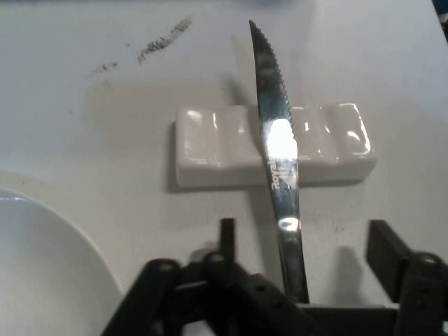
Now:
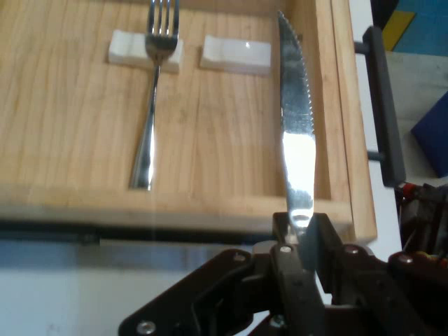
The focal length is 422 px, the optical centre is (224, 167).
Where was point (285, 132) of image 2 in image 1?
moved
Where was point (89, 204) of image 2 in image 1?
out of view
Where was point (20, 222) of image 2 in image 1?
out of view
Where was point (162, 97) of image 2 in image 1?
out of view
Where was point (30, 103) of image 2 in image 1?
out of view
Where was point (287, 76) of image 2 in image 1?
moved
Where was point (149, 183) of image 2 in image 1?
out of view
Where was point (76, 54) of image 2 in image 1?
out of view
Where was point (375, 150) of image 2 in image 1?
out of view
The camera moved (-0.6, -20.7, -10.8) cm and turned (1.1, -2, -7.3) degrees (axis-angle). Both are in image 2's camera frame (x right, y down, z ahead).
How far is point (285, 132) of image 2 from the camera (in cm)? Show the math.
Match in image 1: it moved, so can't triangulate
Estimated depth ≈ 18.5 cm
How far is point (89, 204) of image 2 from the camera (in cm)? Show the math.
Match in image 1: out of view, so can't triangulate
Estimated depth ≈ 28.8 cm
